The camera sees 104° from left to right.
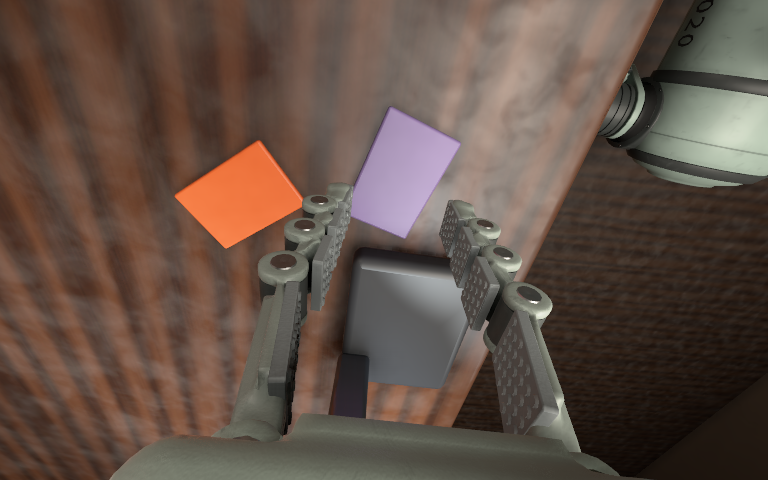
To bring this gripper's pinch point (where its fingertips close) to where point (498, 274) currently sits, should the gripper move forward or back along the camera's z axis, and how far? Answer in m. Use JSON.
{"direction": "back", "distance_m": 0.042}

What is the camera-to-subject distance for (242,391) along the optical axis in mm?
64

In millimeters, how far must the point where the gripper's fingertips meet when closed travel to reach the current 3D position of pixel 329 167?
132

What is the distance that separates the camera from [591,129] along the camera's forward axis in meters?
0.237

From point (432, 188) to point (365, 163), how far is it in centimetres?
6.1

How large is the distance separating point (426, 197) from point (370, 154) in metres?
0.061

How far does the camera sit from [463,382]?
40.5cm

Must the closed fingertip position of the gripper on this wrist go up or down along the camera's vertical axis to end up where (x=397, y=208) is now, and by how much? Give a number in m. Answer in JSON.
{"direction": "up", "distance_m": 0.022}

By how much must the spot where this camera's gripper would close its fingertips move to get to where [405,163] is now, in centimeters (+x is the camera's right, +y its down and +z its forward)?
(1.0, -5.6, 9.9)

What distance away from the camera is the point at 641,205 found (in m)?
1.107

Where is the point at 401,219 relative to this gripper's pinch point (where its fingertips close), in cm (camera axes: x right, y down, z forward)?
(0.9, -1.2, 12.6)

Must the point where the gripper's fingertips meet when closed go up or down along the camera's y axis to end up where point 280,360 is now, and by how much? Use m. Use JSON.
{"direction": "down", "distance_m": 0.032}

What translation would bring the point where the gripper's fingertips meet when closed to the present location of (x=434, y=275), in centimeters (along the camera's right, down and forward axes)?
(3.9, 3.9, 12.8)

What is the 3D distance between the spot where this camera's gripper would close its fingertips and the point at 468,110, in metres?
0.137

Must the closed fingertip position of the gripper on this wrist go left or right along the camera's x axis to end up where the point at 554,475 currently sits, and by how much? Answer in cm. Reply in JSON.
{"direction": "right", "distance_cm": 1.6}

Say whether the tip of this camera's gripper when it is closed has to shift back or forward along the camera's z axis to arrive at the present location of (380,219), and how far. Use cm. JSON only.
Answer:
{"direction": "forward", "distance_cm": 12.6}

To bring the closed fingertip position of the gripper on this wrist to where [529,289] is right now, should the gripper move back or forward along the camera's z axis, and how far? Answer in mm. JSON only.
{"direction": "back", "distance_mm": 51}

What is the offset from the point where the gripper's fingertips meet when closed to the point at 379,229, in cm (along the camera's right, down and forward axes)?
(-1.2, -0.3, 13.7)

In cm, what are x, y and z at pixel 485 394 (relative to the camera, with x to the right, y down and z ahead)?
(57.8, 87.9, 171.5)

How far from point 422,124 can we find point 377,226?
0.097 m
